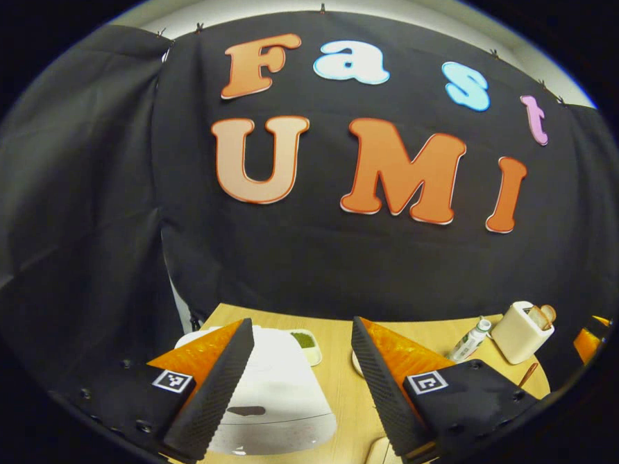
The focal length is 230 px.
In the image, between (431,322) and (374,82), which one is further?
(431,322)

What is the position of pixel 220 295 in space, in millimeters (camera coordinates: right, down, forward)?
(-403, 329, 911)

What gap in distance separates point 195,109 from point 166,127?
0.141m

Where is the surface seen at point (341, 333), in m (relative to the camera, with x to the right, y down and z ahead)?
(0.103, 0.360, 0.620)

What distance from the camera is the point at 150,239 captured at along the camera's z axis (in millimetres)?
742

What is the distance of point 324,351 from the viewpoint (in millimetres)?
543

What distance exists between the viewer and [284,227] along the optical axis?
695 millimetres

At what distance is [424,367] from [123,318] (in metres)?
0.949

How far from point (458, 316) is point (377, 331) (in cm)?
83.2

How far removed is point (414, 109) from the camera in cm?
49.2

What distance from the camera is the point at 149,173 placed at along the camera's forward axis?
0.690m

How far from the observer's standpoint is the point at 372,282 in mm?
687

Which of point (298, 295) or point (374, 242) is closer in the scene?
point (374, 242)

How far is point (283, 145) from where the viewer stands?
605mm

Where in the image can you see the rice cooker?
(275, 398)

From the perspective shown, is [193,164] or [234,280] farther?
[234,280]

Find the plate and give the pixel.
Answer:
[355, 362]

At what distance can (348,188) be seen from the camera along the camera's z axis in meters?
0.610

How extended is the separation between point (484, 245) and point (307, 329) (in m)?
0.663
